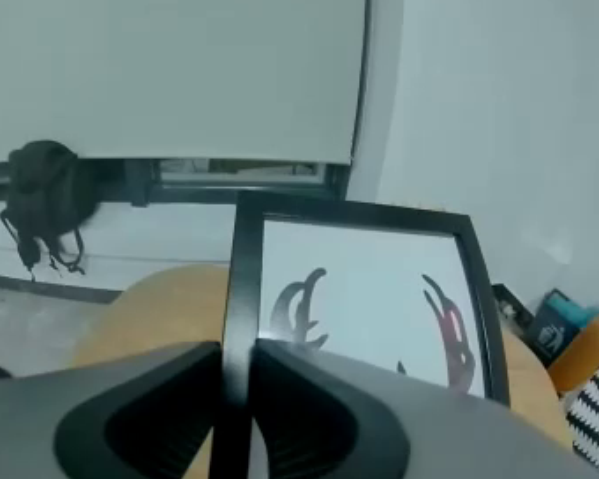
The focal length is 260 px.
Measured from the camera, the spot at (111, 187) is 1024 mm away.
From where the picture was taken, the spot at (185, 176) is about 1199 mm away.
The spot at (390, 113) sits 783 mm from the camera.
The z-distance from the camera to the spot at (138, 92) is 743 mm.
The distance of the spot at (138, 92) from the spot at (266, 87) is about 470 mm.
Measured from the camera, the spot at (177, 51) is 701 mm away.
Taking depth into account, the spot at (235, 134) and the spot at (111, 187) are 671 mm apart.
